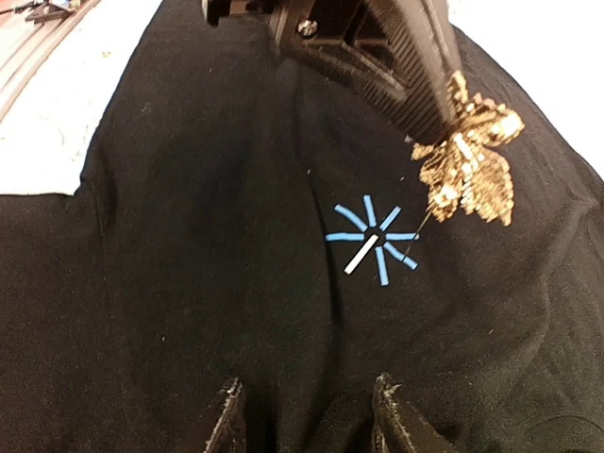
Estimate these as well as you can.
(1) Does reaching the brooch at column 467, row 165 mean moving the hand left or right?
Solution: That's right.
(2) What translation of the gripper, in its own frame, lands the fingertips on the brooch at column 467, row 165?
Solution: You'd move 1.7 inches to the right, 2.7 inches up and 0.7 inches forward.
